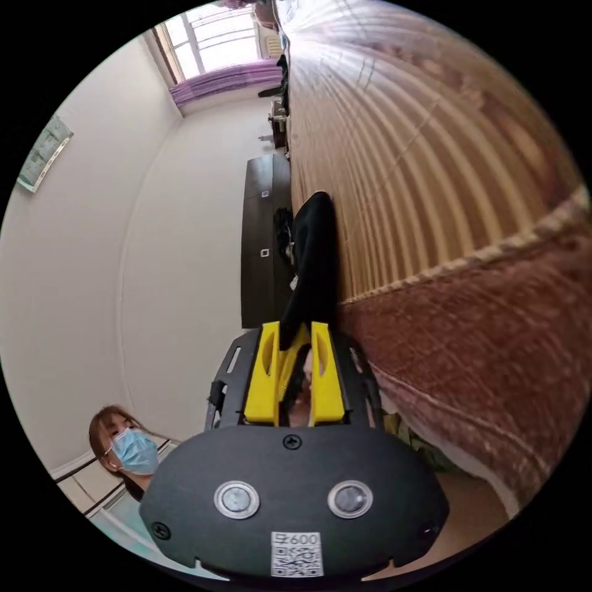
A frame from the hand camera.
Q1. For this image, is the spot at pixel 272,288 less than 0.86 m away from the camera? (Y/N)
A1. N.

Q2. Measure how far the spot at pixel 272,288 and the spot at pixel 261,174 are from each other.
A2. About 1.78 m.

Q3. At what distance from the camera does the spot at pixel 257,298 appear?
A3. About 2.05 m.

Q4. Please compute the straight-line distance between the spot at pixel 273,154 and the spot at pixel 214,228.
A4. About 1.57 m.

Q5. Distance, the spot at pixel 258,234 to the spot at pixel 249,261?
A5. About 0.38 m.

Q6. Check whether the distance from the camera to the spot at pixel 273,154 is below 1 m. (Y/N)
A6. N.

